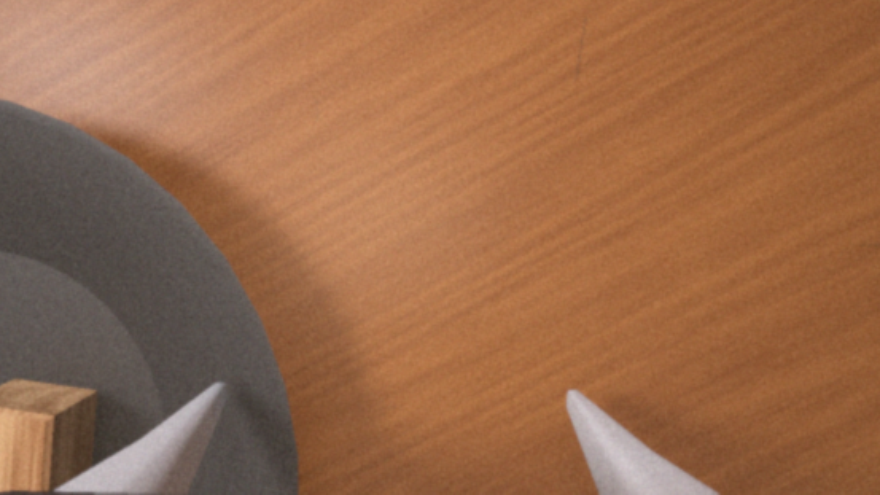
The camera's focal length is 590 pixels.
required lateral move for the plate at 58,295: left
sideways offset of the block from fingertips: left by 3.4 inches
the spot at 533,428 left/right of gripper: right
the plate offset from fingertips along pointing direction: 0.9 inches
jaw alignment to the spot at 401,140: right by 0.0 inches, up by 2.1 inches
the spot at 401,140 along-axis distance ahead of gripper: 1.1 inches
